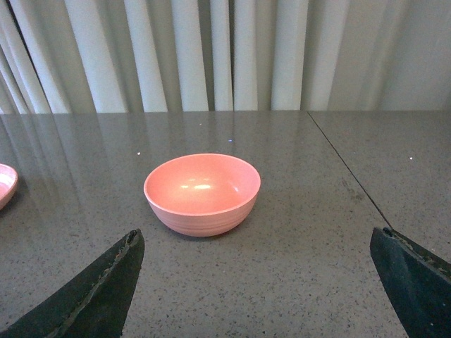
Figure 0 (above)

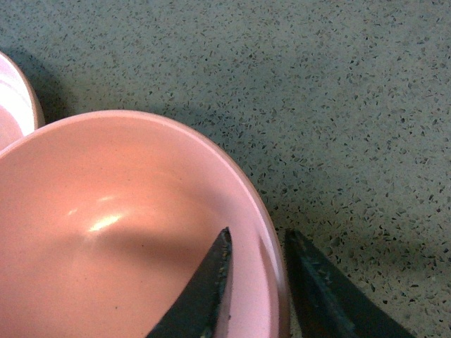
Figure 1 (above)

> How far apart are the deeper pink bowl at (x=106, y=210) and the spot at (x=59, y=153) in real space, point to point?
Roughly 1.5 inches in a straight line.
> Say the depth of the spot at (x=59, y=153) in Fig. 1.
Roughly 4.7 inches from the viewpoint.
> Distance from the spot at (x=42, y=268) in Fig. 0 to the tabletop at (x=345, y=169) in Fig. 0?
It comes to 16.9 inches.
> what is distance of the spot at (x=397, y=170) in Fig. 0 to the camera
17.7 inches.
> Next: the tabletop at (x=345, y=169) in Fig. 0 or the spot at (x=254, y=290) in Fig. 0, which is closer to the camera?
The spot at (x=254, y=290) in Fig. 0 sits closer.
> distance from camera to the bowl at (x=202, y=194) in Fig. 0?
About 15.4 inches from the camera.
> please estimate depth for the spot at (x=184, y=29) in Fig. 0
24.2 inches from the camera.
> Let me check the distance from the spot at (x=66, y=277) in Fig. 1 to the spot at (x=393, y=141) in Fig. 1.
approx 6.9 inches
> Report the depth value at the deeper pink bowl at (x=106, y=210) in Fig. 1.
I'd say 5.6 inches.
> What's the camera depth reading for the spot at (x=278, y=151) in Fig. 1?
5.9 inches.
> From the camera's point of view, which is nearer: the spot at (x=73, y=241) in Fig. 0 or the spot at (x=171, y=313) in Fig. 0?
The spot at (x=171, y=313) in Fig. 0 is the nearer one.
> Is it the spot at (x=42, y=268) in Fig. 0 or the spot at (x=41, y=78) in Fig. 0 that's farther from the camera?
The spot at (x=41, y=78) in Fig. 0 is farther.
